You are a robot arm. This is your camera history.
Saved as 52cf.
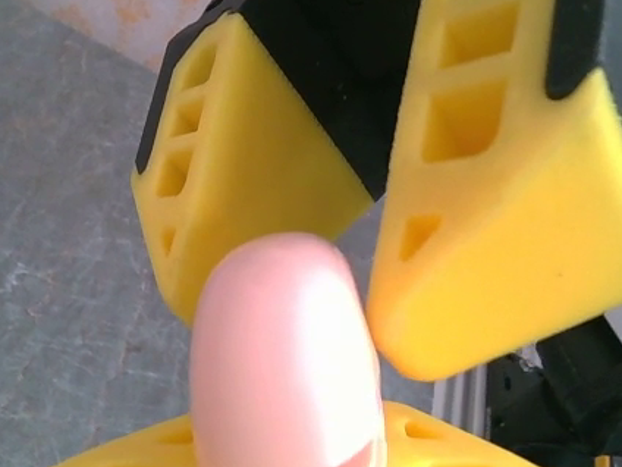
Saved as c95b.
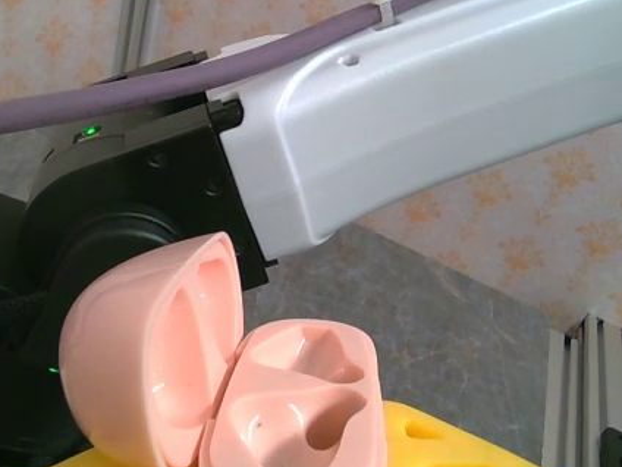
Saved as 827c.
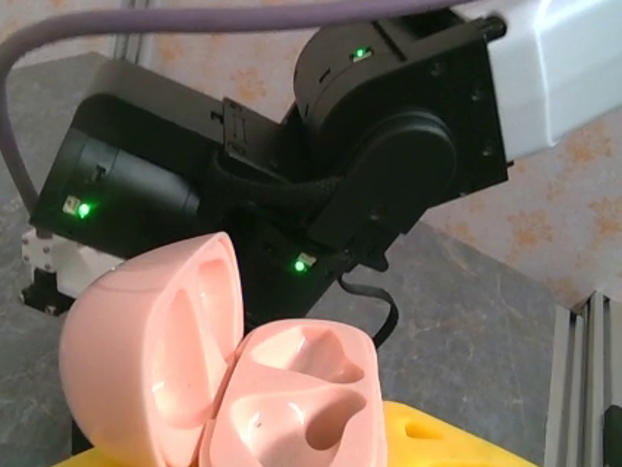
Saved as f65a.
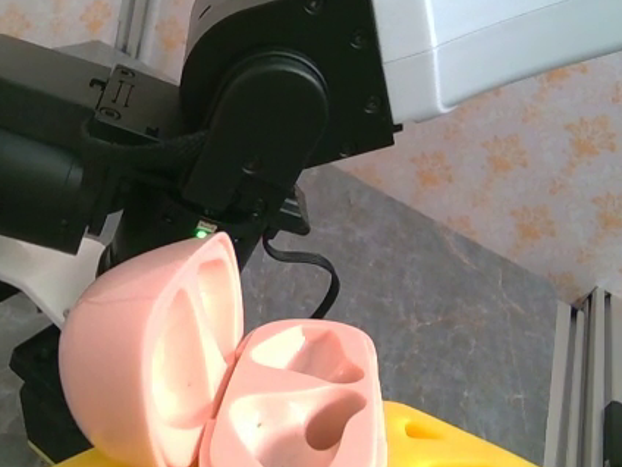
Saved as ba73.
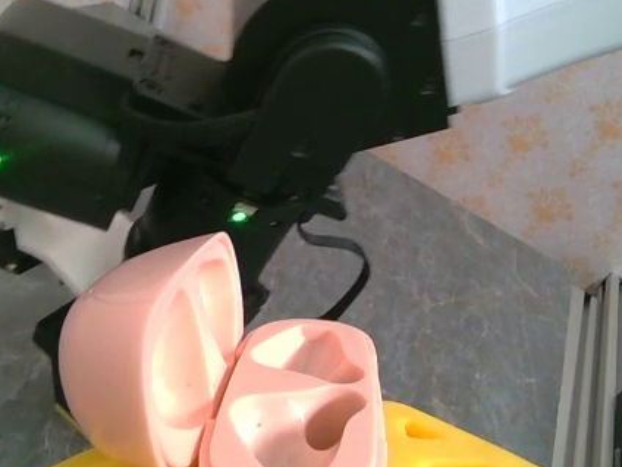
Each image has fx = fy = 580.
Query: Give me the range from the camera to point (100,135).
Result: About 0.19 m
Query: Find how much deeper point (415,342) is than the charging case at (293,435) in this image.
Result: About 0.42 m
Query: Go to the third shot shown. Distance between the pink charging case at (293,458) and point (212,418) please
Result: About 0.01 m
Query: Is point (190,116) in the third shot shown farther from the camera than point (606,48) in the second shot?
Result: Yes
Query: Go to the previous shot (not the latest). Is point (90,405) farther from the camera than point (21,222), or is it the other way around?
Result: Point (21,222)
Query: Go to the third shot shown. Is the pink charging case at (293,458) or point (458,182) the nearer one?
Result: The pink charging case at (293,458)
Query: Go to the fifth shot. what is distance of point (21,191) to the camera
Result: About 0.19 m
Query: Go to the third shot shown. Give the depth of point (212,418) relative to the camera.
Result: About 0.07 m
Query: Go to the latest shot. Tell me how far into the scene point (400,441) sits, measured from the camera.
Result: About 0.08 m
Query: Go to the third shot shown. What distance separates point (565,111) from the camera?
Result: About 0.20 m
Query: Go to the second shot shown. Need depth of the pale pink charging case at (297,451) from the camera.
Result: About 0.07 m
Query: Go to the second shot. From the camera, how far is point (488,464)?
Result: About 0.07 m
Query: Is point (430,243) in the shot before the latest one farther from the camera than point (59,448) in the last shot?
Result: Yes
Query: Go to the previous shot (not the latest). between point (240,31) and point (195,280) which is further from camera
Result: Point (240,31)
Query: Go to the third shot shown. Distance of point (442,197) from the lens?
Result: About 0.21 m
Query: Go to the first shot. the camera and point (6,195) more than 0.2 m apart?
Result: Yes
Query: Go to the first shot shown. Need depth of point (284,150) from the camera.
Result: About 0.12 m
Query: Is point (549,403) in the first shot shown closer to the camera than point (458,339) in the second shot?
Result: Yes
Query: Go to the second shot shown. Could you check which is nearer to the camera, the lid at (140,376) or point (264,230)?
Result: The lid at (140,376)
